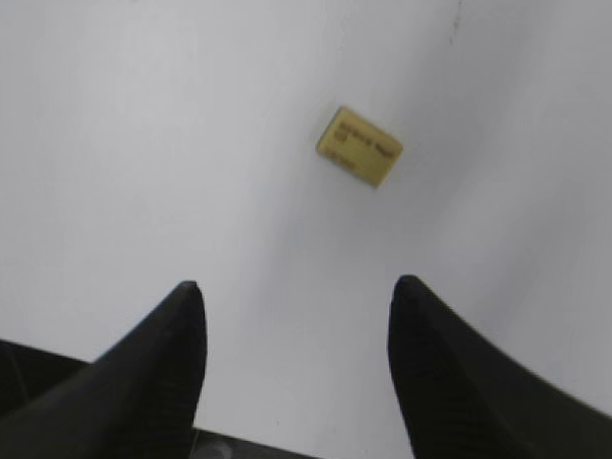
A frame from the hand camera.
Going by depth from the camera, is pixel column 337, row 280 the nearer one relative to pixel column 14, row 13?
No

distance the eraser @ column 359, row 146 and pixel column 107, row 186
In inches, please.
The direct distance between the eraser @ column 359, row 146 and pixel column 107, row 186 works out to 4.5 inches.

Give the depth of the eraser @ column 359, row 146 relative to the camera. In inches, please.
The camera sees the eraser @ column 359, row 146 at a depth of 8.3 inches.

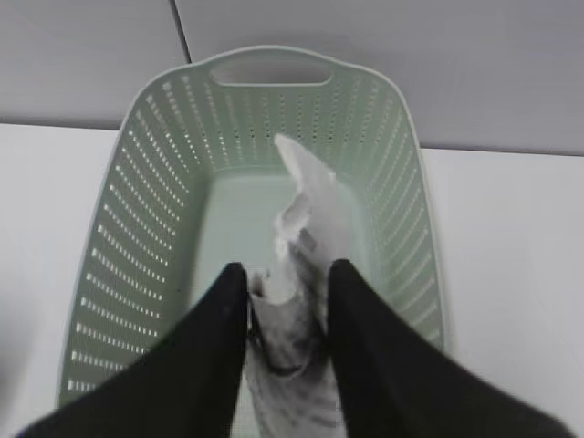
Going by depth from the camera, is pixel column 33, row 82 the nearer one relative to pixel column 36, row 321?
No

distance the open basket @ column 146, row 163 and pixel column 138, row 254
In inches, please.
The direct distance between the open basket @ column 146, row 163 and pixel column 138, row 254 works out to 1.9 inches.

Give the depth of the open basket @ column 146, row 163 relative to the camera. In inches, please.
The camera sees the open basket @ column 146, row 163 at a depth of 9.6 inches.

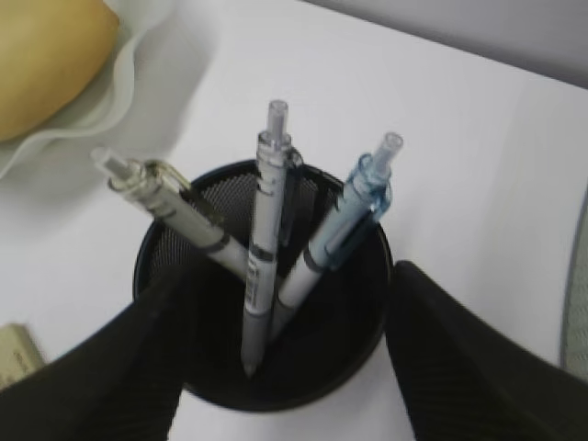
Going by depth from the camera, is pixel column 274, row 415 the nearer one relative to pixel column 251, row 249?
No

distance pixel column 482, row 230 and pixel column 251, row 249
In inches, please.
The direct distance between pixel column 482, row 230 and pixel column 251, row 249 works out to 5.5 inches.

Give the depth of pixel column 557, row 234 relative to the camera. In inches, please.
The camera sees pixel column 557, row 234 at a depth of 9.6 inches.

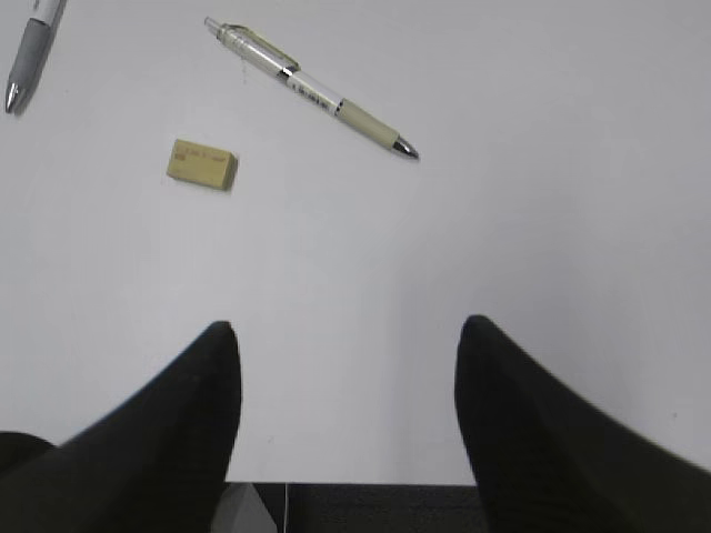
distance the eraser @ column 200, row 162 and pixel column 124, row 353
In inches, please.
The direct distance between the eraser @ column 200, row 162 and pixel column 124, row 353 works out to 4.5 inches.

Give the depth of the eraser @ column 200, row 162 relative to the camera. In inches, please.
The camera sees the eraser @ column 200, row 162 at a depth of 12.0 inches.

